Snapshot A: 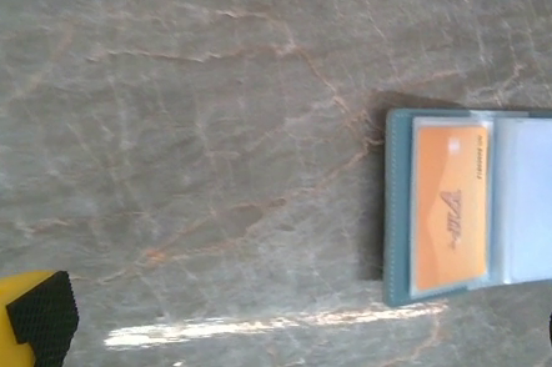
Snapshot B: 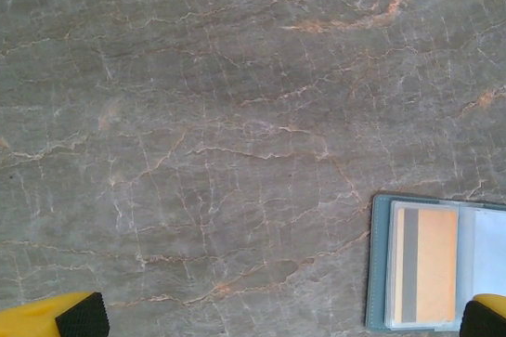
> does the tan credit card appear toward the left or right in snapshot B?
right
